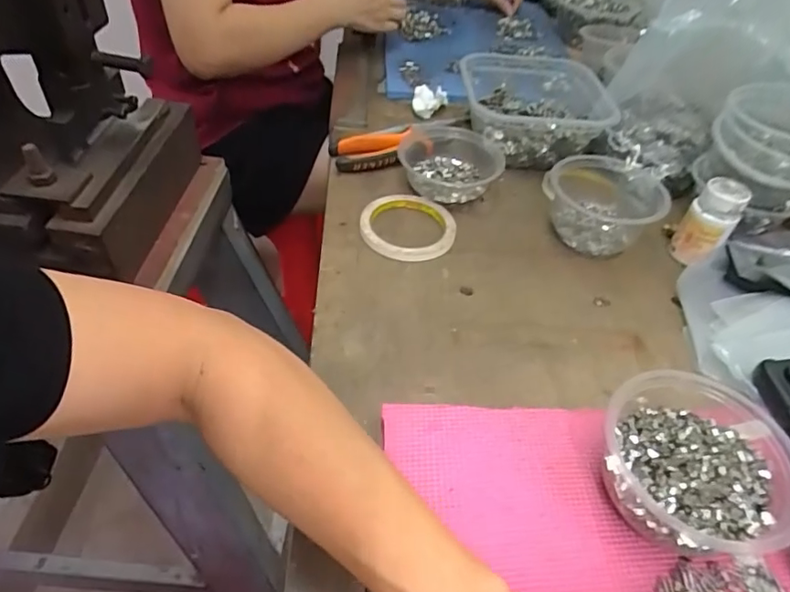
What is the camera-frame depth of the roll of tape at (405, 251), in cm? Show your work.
Edge pixels: (359, 228), (456, 228)
Physical size across the view ≈ 10.1 cm
Size in the image = 456 - 359 = 97 px
Focal length ≈ 540 px
Depth = focal length × physical size / size in the image = 540 × 10.1 / 97 = 56.2 cm
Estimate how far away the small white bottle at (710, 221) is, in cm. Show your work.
Edge pixels: (734, 179), (683, 265)
Physical size across the view ≈ 9.9 cm
Size in the image = √((734 - 683)² + (265 - 179)²) = 100 px
Depth = focal length × physical size / size in the image = 540 × 9.9 / 100 = 53.5 cm
